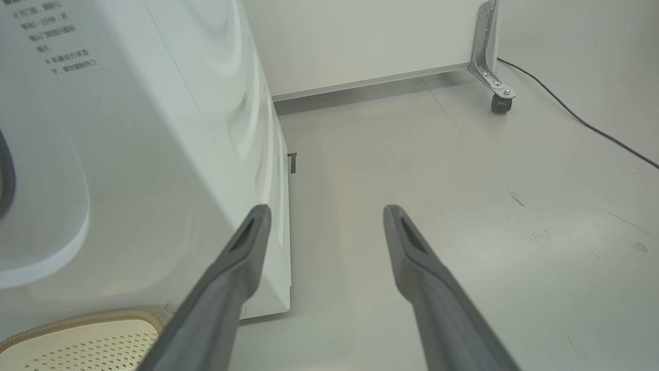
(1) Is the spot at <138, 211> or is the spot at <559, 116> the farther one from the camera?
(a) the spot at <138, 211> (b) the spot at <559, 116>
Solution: b
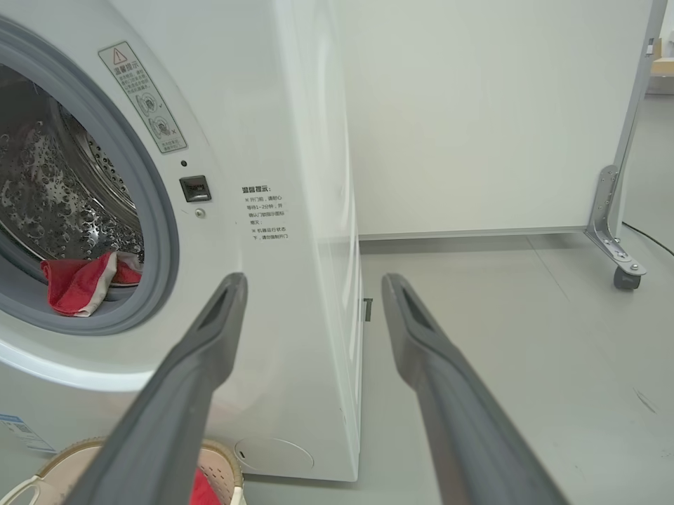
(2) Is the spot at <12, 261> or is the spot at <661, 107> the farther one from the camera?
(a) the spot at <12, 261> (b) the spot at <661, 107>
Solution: b
